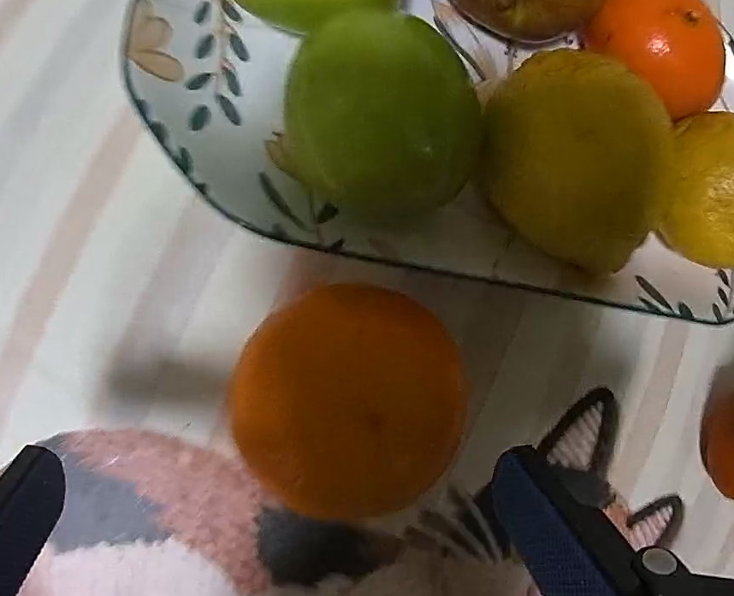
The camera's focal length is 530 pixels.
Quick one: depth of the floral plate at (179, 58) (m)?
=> about 0.148 m
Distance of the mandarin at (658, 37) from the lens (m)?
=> about 0.147 m
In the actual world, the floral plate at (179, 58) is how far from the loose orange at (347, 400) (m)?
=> about 0.118 m
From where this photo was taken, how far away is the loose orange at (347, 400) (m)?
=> about 0.118 m
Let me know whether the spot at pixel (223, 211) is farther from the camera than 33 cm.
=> no
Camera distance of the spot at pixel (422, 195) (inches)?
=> about 5.1 in
